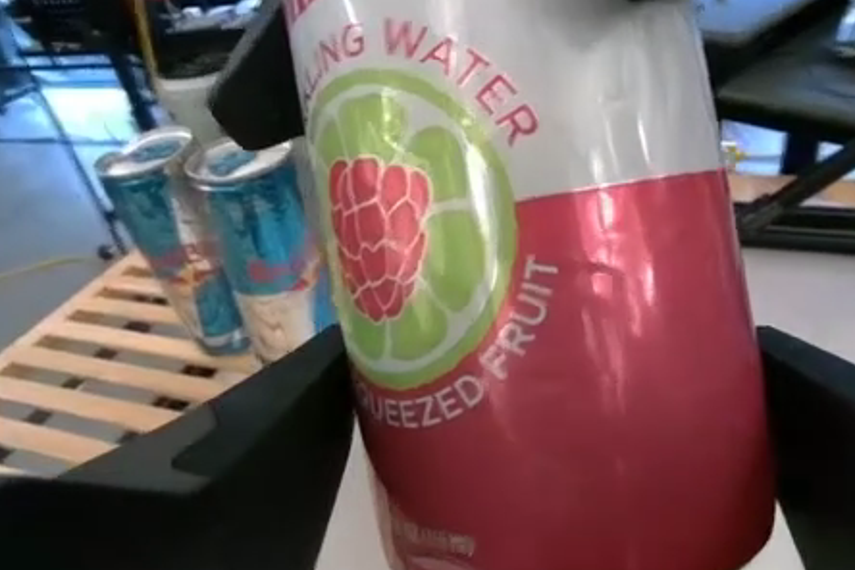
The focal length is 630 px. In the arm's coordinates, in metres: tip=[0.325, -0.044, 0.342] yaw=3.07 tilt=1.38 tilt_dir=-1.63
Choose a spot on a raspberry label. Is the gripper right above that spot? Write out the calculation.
Raspberry label: at (380, 237)
Going straight down, the gripper lands at: (536, 352)
Gap right in the picture ≈ -0.020 m
Gap up in the picture ≈ -0.016 m, ignoring height (the point only appears above the landing spot because of the viewpoint)
Picture right, in the arm's axes = (cos(yaw), sin(yaw)) = (cos(3.07), sin(3.07)) = (-0.997, 0.072)
Picture up, in the arm's axes = (-sin(yaw), cos(yaw)) = (-0.072, -0.997)
Move = gap right × picture right + gap up × picture up = -0.020 × (-0.997, 0.072) + (-0.016) × (-0.072, -0.997) = (0.021, 0.015) m
Goal = tip + move = (0.325, -0.044) + (0.021, 0.015) = (0.346, -0.029) m
Length of the move = √(0.021² + 0.015²) = 0.026 m
Lined up (within 0.02 m)? 0.026 ≥ 0.02, so no
